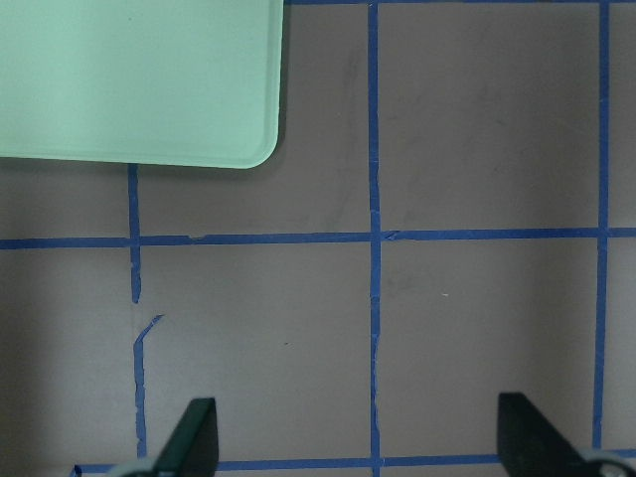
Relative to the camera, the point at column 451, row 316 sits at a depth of 0.477 m.
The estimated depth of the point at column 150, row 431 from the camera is 0.476 m.
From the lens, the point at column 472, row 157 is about 0.467 m away.
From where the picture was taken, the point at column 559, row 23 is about 0.460 m away.
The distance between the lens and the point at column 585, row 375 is 0.484 m.
